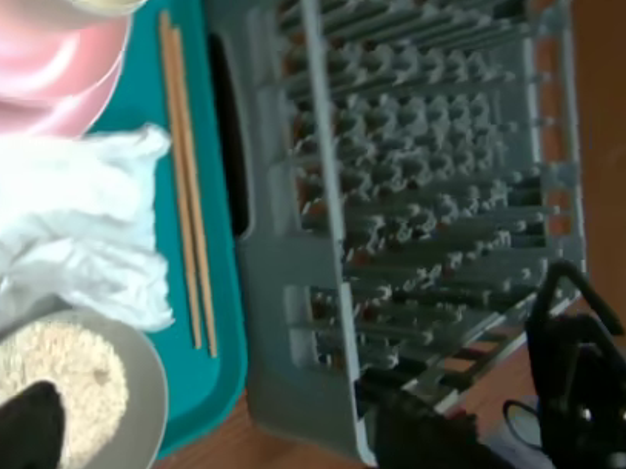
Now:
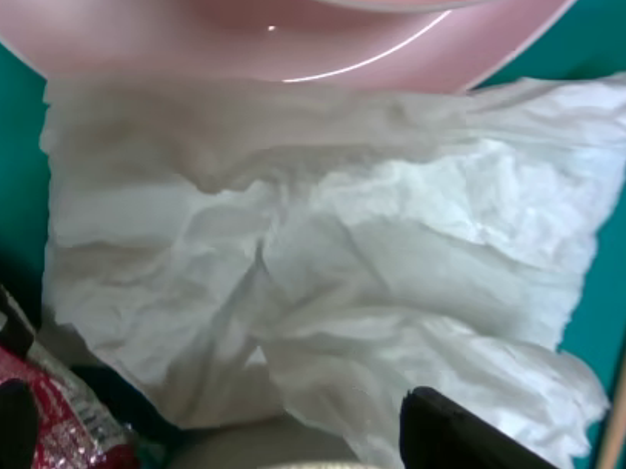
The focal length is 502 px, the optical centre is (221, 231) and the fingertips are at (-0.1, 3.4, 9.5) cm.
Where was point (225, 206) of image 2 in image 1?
out of view
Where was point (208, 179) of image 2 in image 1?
out of view
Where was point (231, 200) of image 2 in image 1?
out of view
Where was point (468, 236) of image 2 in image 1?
[95, 211]
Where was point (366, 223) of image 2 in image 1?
[46, 210]
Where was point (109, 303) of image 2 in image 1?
out of view
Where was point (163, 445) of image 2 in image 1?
out of view
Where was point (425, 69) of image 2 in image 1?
[60, 128]
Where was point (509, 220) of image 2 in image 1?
[109, 200]
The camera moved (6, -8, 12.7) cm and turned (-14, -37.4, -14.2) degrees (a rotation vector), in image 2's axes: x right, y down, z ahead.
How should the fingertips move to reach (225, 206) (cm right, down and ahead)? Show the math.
Match in image 1: out of view, so can't triangulate
Depth ≈ 13.1 cm
Right of the camera = (x − centre x) × depth / focal length = (225 − 221) × 13.1 / 502 = 0.1 cm
Down from the camera = (y − centre y) × depth / focal length = (206 − 231) × 13.1 / 502 = -0.7 cm
Offset = (right, down, depth) − fingertips = (0.1, -0.7, 13.1) − (-0.1, 3.4, 9.5) = (0.2, -4.1, 3.6) cm
Would closing now pinch that exact spot? no
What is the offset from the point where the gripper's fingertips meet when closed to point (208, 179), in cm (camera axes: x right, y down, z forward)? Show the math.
Match in image 1: out of view, so can't triangulate
Depth ≈ 12.7 cm
Right of the camera = (x − centre x) × depth / focal length = (208 − 221) × 12.7 / 502 = -0.3 cm
Down from the camera = (y − centre y) × depth / focal length = (179 − 231) × 12.7 / 502 = -1.3 cm
Offset = (right, down, depth) − fingertips = (-0.3, -1.3, 12.7) − (-0.1, 3.4, 9.5) = (-0.2, -4.7, 3.2) cm
Would closing now pinch that exact spot? no
